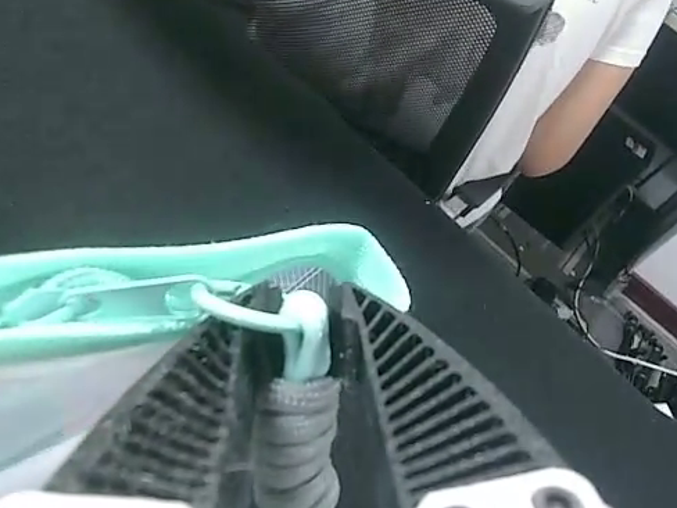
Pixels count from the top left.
When the surface at x=298, y=376 and the surface at x=189, y=381 are compared by camera distance, the farther is the surface at x=298, y=376.
Of the surface at x=493, y=479 and the surface at x=672, y=294, the one with the larger depth is the surface at x=672, y=294.
The camera sees the surface at x=285, y=164 at a depth of 48 cm.
Of the pair the surface at x=50, y=218 and the surface at x=236, y=444, the one farther out is the surface at x=50, y=218.
The vector from the surface at x=493, y=479 to the surface at x=50, y=218 has a length of 36 cm.
The surface at x=285, y=164 lies at a distance from the surface at x=189, y=381 of about 39 cm.
